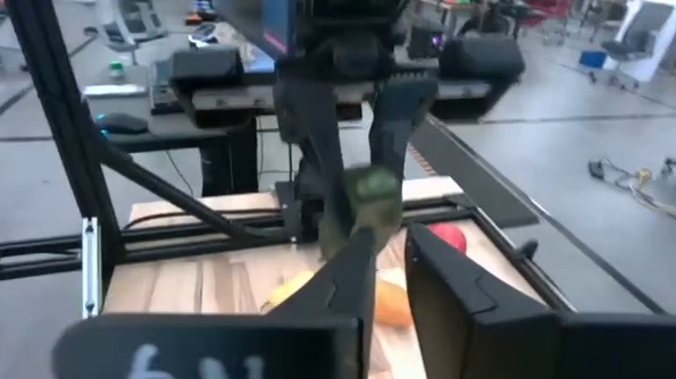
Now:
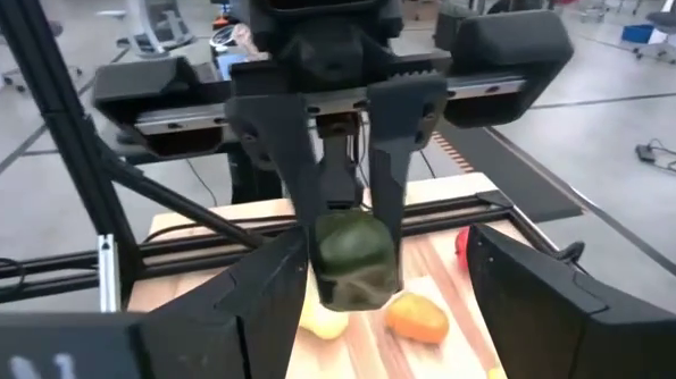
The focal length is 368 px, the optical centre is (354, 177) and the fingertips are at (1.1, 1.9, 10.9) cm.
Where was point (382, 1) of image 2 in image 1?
[394, 18]
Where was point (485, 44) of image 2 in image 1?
[466, 59]
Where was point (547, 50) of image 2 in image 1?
[508, 67]
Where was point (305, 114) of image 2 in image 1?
[332, 98]
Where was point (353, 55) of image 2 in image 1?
[372, 57]
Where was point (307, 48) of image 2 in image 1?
[338, 50]
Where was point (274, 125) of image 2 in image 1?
[309, 106]
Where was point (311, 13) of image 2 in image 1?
[342, 23]
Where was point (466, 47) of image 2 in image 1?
[451, 60]
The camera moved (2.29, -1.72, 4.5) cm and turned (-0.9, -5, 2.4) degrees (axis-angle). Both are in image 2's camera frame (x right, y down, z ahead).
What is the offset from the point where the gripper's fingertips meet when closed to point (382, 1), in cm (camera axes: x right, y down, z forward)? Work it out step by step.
In image 1: (394, 18)
Lens distortion: small
Without the rotation = (394, 18) rotated by (0.9, 5, -2.4) degrees = (420, 7)
Parallax in x = 420 - 382 = 38 px
Pixels from centre = 420 - 354 = 66 px
Depth = (focal length × move right - pixels from centre × move ahead) / parallax = (368 × 2.29 - 66 × 4.5) / 38 = (842.72 - 297) / 38 = 545.72 / 38 = 14.4 cm
Right of the camera = (x - centre x) × depth / focal length = (382 - 354) × 14.4 / 368 = 1.1 cm
Down from the camera = (y - centre y) × depth / focal length = (1 - 177) × 14.4 / 368 = -6.9 cm
Offset = (right, down, depth) - fingertips = (1.1, -6.9, 14.4) - (1.1, 1.9, 10.9) = (0.0, -8.8, 3.5) cm
Between the fingers? no
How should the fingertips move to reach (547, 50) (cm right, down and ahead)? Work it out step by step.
In image 1: (508, 67)
Lens distortion: small
Without the rotation = (508, 67) rotated by (0.9, 5, -2.4) degrees = (543, 49)
Parallax in x = 543 - 547 = -4 px, too small to triangulate
Depth ≈ 14.2 cm
Right of the camera = (x - centre x) × depth / focal length = (547 - 354) × 14.2 / 368 = 7.4 cm
Down from the camera = (y - centre y) × depth / focal length = (50 - 177) × 14.2 / 368 = -4.9 cm
Offset = (right, down, depth) - fingertips = (7.4, -4.9, 14.2) - (1.1, 1.9, 10.9) = (6.3, -6.8, 3.3) cm
Between the fingers? no
